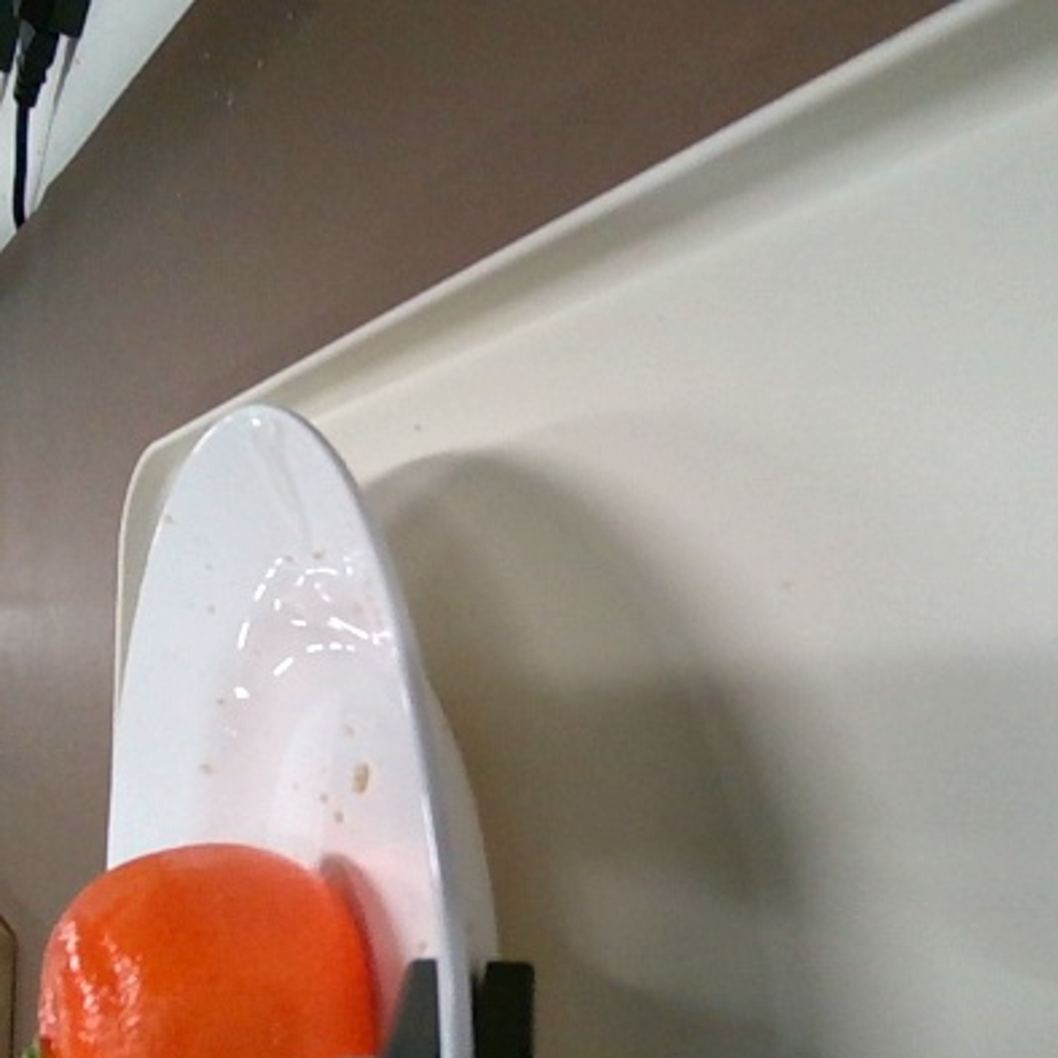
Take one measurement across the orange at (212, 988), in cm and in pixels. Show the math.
True span ≈ 6.1 cm
Edge pixels: (42, 998), (370, 979)
Span in the image = √((370 − 42)² + (998 − 979)²) = 329 px
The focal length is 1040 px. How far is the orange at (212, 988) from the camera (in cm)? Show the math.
Depth = focal length × true span / span in the image = 1040 × 6.1 / 329 = 19.3 cm
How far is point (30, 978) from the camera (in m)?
0.511
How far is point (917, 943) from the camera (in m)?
0.130
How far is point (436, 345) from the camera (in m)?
0.221
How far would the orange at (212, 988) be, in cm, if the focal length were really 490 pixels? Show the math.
Depth = focal length × true span / span in the image = 490 × 6.1 / 329 = 9.1 cm
